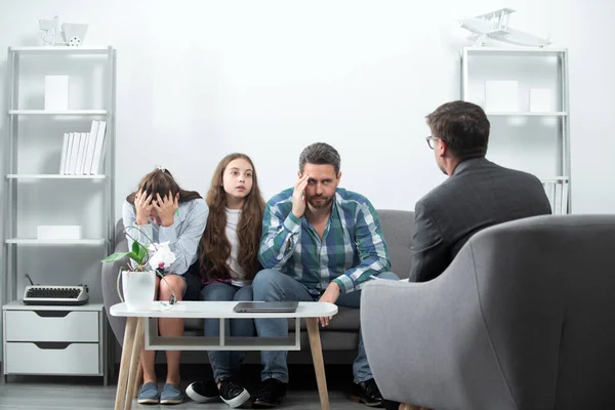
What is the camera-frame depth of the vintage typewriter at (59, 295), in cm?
380.1
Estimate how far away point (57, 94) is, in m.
4.05
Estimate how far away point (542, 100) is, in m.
4.16
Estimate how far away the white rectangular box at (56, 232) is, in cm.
393.0
